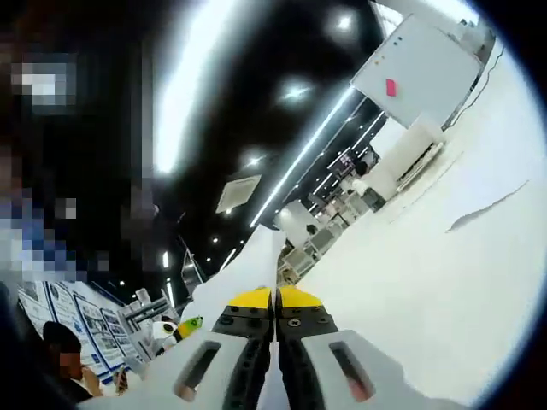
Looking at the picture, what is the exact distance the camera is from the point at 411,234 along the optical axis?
24.1 cm

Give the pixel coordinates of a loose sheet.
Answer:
(487, 209)

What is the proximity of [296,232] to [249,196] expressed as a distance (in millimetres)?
2683

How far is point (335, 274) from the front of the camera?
43.1 centimetres

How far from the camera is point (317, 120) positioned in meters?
3.80

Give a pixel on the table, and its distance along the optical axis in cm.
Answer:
(410, 290), 13.2 cm

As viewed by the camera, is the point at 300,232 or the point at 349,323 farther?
the point at 300,232

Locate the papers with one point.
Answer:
[244, 266]

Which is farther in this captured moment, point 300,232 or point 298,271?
point 300,232

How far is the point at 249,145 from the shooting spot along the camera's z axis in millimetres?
3159

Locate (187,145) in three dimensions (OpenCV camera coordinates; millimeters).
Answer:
(-1242, -892, 2272)

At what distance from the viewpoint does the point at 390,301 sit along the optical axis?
14.9 centimetres

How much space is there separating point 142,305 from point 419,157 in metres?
5.38

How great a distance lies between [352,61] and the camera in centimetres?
270.7

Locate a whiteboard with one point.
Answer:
(423,73)

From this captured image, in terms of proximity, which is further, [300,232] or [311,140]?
[300,232]

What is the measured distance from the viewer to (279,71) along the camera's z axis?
87.68 inches

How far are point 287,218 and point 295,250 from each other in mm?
2669

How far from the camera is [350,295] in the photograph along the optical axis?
25.1 cm

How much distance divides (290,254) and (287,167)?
221.9 cm

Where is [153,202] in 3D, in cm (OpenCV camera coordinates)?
(-60.5, -2.8, 75.9)
